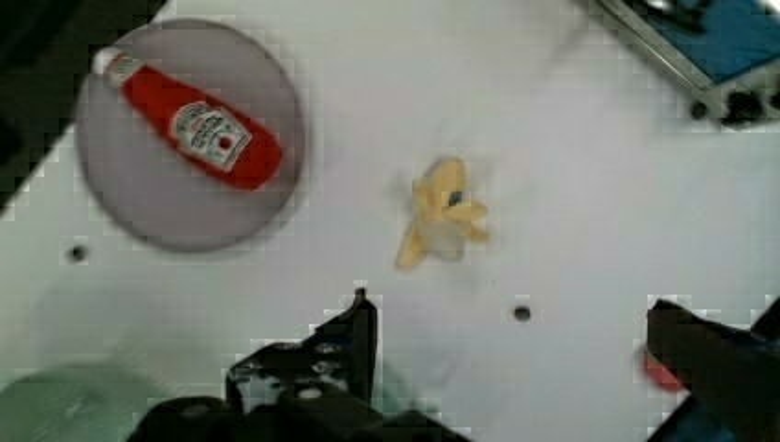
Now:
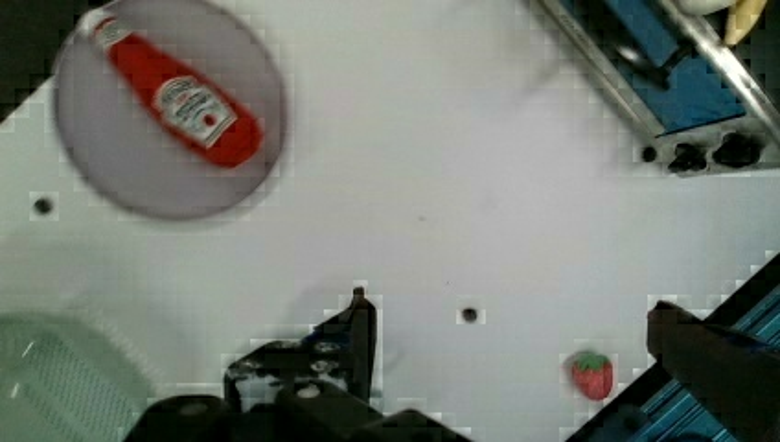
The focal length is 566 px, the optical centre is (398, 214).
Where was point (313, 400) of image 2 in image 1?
on the gripper
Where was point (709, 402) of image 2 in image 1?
on the gripper
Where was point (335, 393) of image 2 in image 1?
on the gripper
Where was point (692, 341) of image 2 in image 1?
on the gripper
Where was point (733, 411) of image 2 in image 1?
on the gripper
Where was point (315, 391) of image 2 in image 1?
on the gripper
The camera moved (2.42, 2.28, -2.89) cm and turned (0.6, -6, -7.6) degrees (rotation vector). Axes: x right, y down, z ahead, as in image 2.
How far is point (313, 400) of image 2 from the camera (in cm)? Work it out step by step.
Match in image 1: it moves with the camera, so can't triangulate
Estimated depth ≈ 9.9 cm
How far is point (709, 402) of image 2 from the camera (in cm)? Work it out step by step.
Match in image 1: it moves with the camera, so can't triangulate
Estimated depth ≈ 14.1 cm
